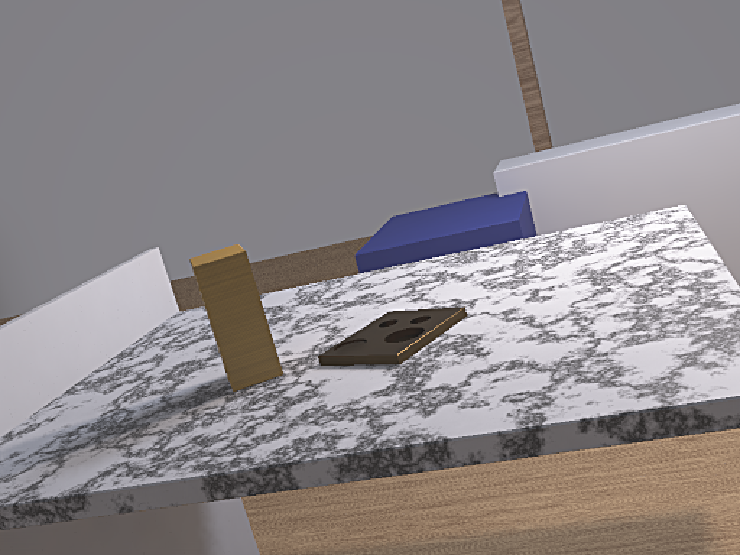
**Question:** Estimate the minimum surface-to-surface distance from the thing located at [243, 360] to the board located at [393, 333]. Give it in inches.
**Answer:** 2.0

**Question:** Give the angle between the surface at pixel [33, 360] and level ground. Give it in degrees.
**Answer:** 90

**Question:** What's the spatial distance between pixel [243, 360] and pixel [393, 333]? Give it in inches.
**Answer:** 7.9

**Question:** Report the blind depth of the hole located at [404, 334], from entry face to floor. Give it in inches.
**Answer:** 0.4

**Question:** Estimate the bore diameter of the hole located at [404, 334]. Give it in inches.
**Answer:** 2.1

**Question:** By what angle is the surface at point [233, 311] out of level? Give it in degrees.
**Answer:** 90

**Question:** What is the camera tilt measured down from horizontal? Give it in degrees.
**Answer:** 12

